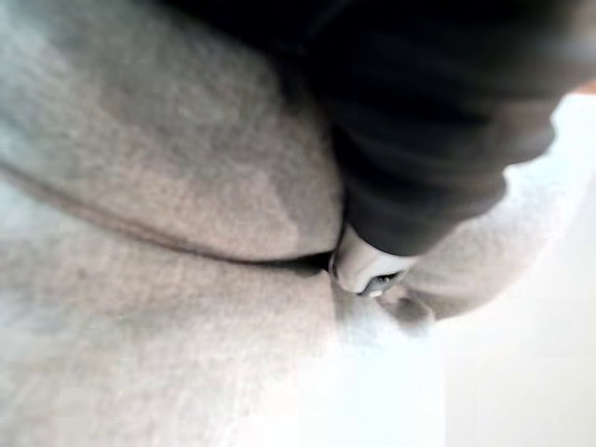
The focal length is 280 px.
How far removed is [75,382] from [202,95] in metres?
0.067

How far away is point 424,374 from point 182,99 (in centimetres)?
14.0

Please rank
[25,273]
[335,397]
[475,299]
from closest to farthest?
[25,273] < [335,397] < [475,299]

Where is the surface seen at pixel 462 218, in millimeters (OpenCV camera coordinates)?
(43, -4, 78)

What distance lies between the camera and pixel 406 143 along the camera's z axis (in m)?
0.060

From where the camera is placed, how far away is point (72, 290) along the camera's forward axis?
0.063 metres

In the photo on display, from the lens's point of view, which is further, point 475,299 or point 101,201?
point 475,299

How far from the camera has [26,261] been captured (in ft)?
0.194

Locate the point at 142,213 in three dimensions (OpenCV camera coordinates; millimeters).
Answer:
(-41, -4, 70)

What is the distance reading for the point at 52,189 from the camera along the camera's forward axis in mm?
62

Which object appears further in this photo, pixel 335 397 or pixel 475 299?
pixel 475 299

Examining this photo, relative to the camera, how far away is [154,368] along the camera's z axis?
6.7 cm

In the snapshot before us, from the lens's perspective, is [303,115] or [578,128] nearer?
[303,115]

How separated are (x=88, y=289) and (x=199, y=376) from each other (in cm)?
3.4

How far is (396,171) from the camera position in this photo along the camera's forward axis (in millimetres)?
68

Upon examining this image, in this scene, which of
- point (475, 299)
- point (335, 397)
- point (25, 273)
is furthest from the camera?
point (475, 299)

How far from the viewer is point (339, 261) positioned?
0.094 m

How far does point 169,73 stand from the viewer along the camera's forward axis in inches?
2.33

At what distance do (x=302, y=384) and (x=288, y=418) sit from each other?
1.1cm

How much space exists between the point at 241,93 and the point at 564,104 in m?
0.127

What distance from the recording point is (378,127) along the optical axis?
60 millimetres

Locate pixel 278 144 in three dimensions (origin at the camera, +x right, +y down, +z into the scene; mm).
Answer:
(-7, -22, 71)

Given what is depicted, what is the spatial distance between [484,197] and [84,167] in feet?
0.311
